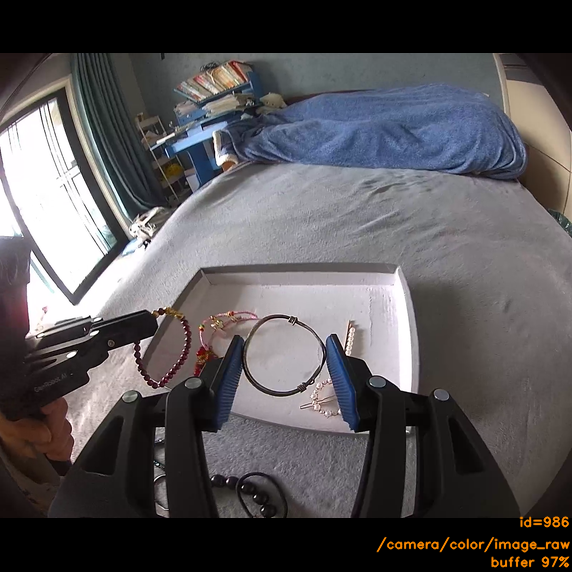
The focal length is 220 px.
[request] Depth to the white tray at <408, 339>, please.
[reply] 18.3 cm
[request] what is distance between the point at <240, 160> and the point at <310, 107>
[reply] 47.0 cm
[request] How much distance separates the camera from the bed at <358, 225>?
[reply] 38.5 cm
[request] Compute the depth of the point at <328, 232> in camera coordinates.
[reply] 39.0 cm
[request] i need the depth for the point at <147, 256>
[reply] 48.9 cm
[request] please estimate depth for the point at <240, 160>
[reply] 87.0 cm
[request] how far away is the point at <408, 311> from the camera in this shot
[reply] 19.4 cm
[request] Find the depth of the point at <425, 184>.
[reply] 47.2 cm
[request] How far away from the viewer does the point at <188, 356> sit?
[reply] 25.6 cm
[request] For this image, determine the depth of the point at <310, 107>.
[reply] 83.0 cm
